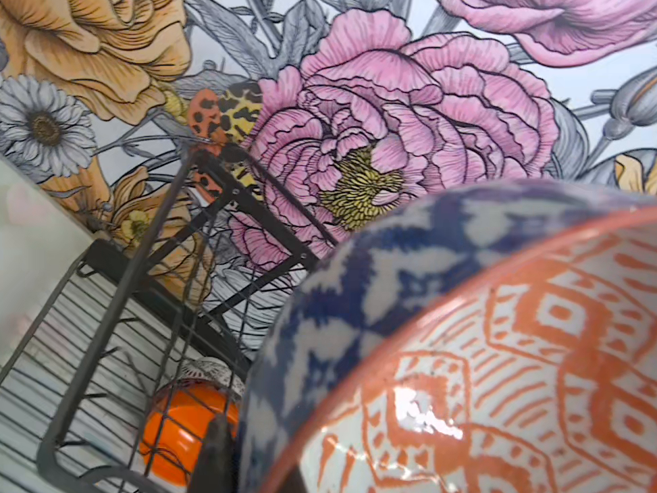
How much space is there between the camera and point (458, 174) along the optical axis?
49.5 cm

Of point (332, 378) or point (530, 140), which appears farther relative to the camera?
point (530, 140)

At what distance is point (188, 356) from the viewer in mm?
572

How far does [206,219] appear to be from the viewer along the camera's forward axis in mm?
446

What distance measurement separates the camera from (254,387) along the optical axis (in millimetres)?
81

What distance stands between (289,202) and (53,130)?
29.4 centimetres

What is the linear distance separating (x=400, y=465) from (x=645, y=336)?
0.07 m

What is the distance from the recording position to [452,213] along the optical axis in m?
0.07

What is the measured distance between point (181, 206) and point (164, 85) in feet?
0.48

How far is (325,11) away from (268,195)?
20.0cm

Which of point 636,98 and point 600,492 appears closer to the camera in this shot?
point 600,492

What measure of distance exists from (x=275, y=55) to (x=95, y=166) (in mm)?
264

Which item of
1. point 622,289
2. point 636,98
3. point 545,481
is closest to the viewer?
point 622,289

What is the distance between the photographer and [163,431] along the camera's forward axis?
46.9cm

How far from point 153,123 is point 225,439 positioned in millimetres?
452

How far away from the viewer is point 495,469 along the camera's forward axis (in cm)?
14.3

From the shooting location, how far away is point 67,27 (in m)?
0.41

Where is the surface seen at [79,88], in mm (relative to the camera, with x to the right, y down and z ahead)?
(-277, -163, 451)

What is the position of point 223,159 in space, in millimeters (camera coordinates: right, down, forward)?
(-121, -92, 495)

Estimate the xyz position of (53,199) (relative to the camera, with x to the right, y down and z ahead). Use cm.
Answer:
(-34.8, -5.3, 52.3)

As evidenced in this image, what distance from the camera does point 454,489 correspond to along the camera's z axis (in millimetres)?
142

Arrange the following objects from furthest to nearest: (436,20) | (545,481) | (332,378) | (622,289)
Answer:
1. (436,20)
2. (545,481)
3. (622,289)
4. (332,378)

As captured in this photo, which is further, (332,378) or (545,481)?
(545,481)
